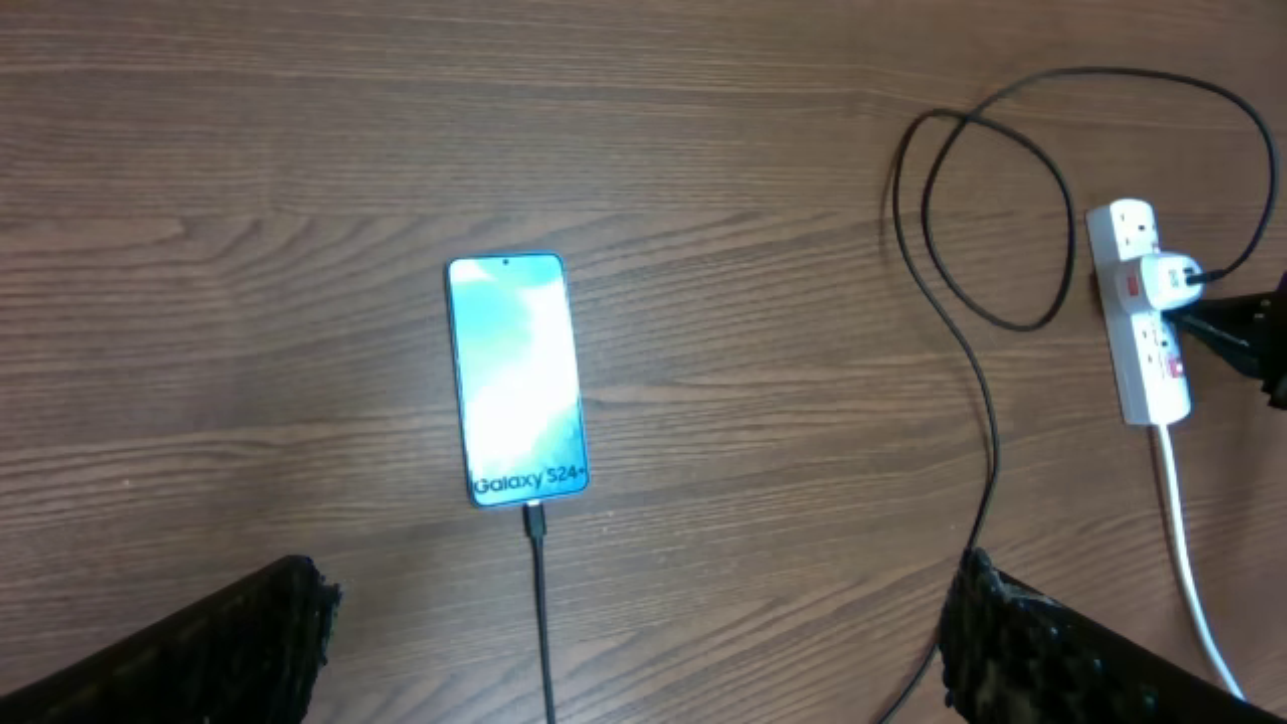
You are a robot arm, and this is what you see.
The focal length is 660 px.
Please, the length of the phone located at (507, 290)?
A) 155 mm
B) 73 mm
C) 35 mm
A
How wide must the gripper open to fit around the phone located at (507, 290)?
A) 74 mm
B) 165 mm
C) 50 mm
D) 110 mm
A
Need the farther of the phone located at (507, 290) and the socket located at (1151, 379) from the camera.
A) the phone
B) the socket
B
